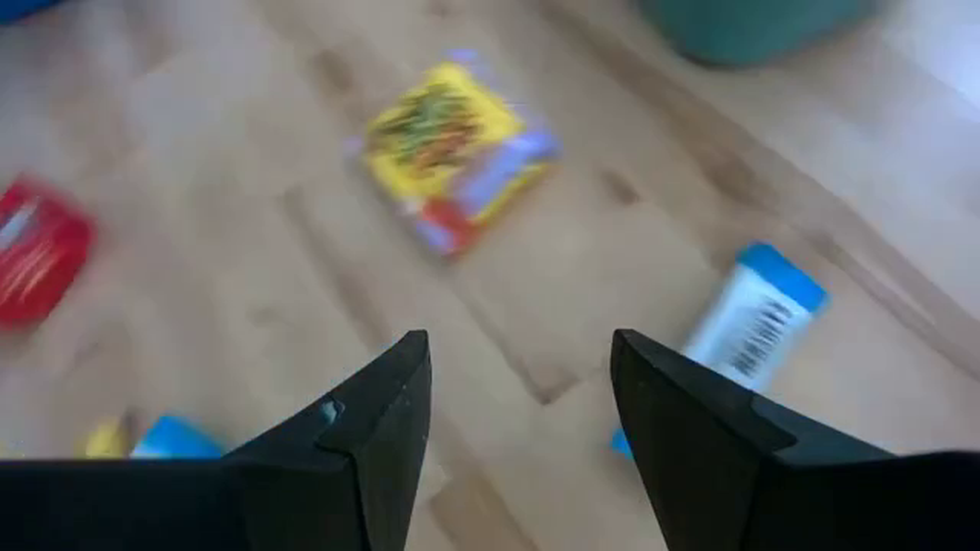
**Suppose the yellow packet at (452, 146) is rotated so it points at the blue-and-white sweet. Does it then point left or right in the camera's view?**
right

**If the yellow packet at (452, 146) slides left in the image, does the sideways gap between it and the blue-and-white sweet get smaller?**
no

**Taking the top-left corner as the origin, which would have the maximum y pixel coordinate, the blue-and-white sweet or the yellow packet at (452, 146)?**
the blue-and-white sweet

